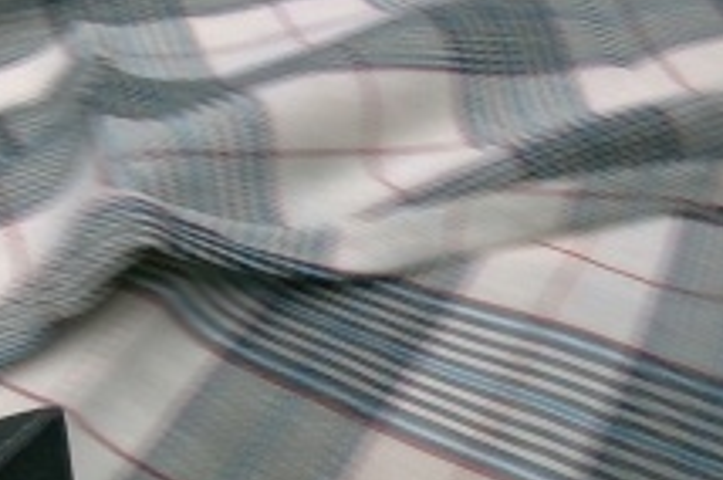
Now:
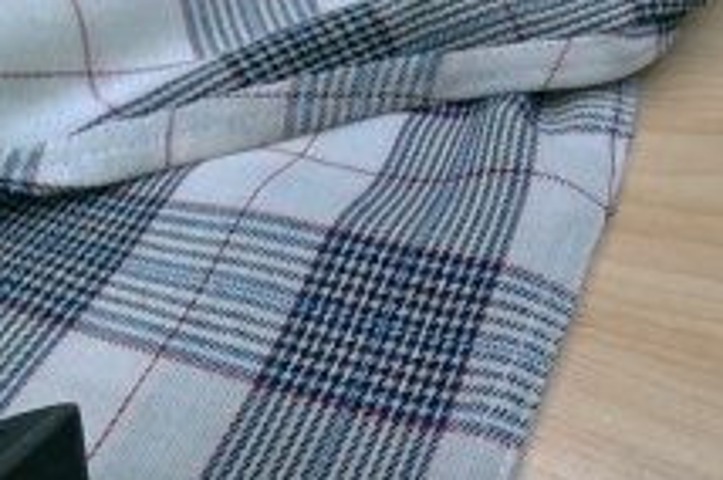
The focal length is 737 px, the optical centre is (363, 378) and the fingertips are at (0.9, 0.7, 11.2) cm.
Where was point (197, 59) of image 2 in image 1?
[469, 142]
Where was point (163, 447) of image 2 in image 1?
out of view
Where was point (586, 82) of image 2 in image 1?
out of view
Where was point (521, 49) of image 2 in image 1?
out of view
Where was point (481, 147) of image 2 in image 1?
out of view
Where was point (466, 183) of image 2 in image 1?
out of view
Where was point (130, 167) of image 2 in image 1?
[417, 256]
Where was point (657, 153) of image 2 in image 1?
out of view
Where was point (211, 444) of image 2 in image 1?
out of view
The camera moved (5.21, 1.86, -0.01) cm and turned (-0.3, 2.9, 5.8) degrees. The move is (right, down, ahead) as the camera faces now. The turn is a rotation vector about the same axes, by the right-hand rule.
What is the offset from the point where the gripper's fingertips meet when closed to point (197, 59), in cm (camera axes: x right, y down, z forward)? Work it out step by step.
Match in image 1: (469, 142)
Lens distortion: small
Without the rotation = (469, 142) rotated by (0.3, -2.9, -5.8) degrees = (407, 131)
Disparity in x = 407 - 197 = 210 px
Pixels from centre = 407 - 363 = 44 px
Depth = (focal length * move right - pixels from centre * move ahead) / disparity = (737 * 5.21 - 44 * (-0.01)) / 210 = (3839.77 - (-0.44)) / 210 = 3840.21 / 210 = 18.3 cm
Right of the camera = (x - centre x) * depth / focal length = (197 - 363) * 18.3 / 737 = -4.1 cm
Down from the camera = (y - centre y) * depth / focal length = (59 - 378) * 18.3 / 737 = -7.9 cm
From the fingertips = (right, down, depth) - fingertips = (-4.1, -7.9, 18.3) - (0.9, 0.7, 11.2) = (-5.0, -8.6, 7.1) cm
Between the fingers? no
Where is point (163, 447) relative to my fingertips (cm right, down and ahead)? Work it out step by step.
Match in image 1: out of view, so can't triangulate
Depth ≈ 12.4 cm
Right of the camera = (x - centre x) * depth / focal length = (163 - 363) * 12.4 / 737 = -3.4 cm
Down from the camera = (y - centre y) * depth / focal length = (447 - 378) * 12.4 / 737 = 1.2 cm
From the fingertips = (right, down, depth) - fingertips = (-3.4, 1.2, 12.4) - (0.9, 0.7, 11.2) = (-4.3, 0.5, 1.2) cm
Between the fingers? maybe
